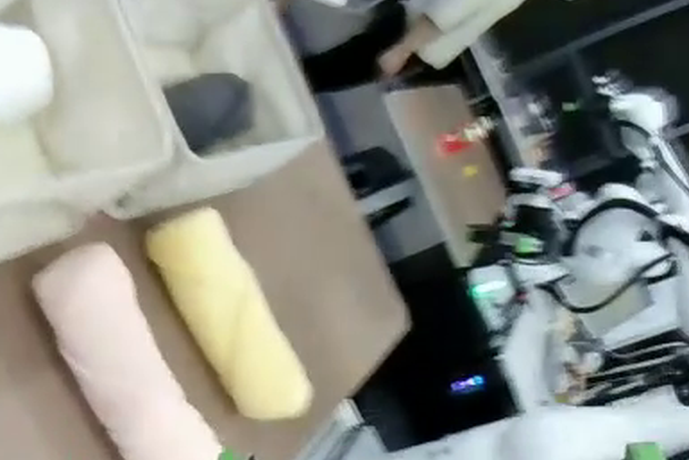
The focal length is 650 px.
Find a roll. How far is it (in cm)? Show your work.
Location: (212, 283)
Endpoints: (176, 217), (283, 418)
Size in pixels = sqrt((283 - 176)^2 + (418 - 217)^2) = 228 px
Physical size: about 21.9 cm
Depth = focal length * physical size / size in pixels = 650 * 21.9 / 228 = 62.4 cm
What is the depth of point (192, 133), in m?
0.62
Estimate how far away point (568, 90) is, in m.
4.06
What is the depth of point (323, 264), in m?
0.92
